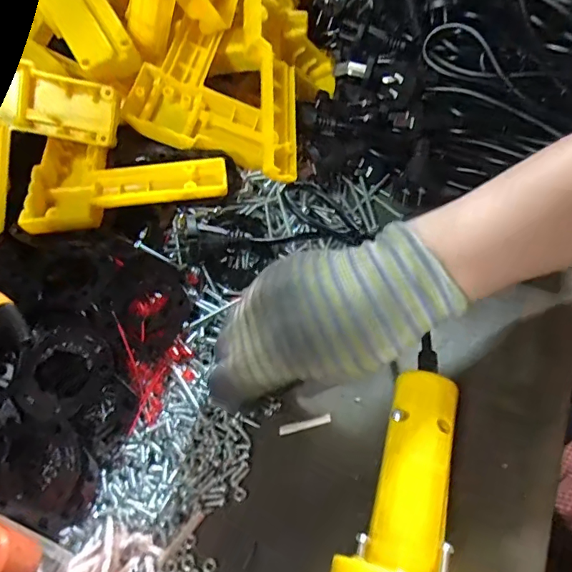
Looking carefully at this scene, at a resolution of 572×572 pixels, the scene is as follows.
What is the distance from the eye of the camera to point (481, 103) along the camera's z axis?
37.9 centimetres

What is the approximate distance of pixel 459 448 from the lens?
27.3cm

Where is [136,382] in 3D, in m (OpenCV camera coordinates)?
(-0.092, 0.060, 0.288)

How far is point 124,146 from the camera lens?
0.37 m

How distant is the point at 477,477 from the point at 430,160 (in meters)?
0.25

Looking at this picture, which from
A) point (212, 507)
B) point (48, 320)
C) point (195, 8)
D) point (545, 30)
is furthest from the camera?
point (545, 30)

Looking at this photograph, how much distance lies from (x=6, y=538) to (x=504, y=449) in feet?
0.85

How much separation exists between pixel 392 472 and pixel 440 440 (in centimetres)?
2.9

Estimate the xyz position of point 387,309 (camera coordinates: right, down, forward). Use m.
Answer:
(0.050, 0.012, 0.230)

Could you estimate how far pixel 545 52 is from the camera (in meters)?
0.38

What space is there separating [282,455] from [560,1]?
0.39 meters

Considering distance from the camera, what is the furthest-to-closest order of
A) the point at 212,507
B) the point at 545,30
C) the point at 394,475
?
the point at 545,30, the point at 212,507, the point at 394,475

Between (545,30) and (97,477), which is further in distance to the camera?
(545,30)

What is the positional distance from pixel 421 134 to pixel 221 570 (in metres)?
0.34

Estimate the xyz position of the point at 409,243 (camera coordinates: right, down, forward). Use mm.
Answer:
(63, -22, 236)

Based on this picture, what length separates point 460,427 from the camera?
0.28m

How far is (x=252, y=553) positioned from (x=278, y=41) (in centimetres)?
38.5

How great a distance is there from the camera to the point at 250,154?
0.39m

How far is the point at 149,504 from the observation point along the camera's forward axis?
10.09 inches

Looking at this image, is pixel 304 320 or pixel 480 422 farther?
pixel 480 422

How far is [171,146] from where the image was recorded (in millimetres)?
373

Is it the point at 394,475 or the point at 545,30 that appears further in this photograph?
the point at 545,30

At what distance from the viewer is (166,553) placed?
0.25 metres
